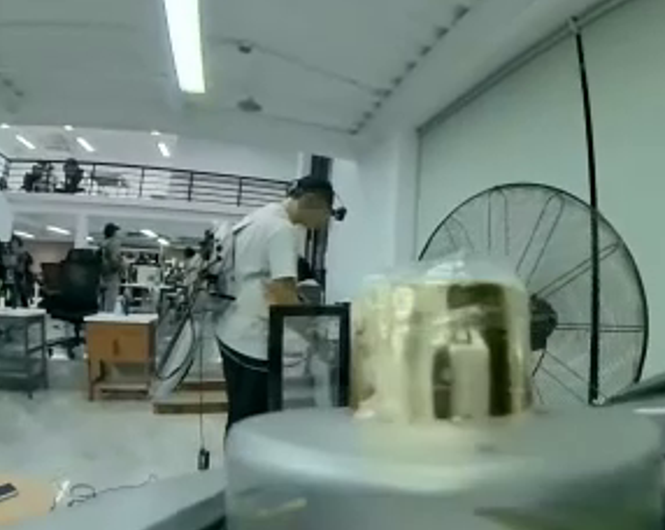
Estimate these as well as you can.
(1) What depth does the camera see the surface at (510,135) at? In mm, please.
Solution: 1868
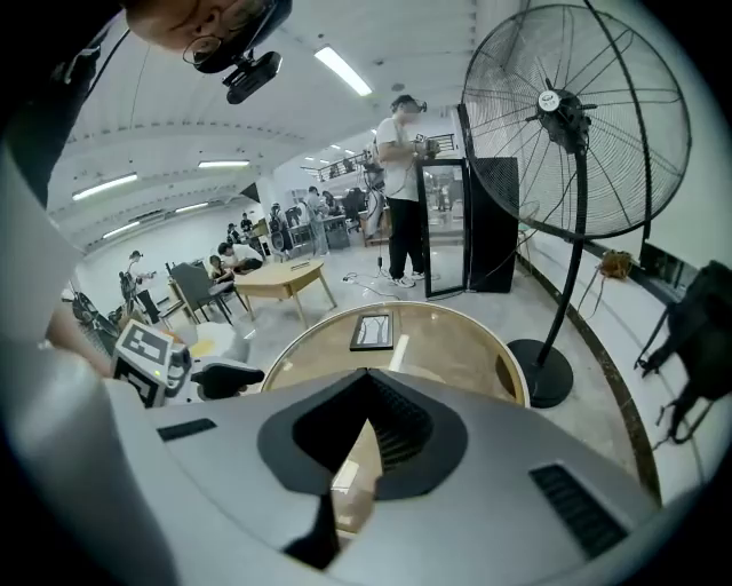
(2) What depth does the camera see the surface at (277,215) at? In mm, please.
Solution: 3835
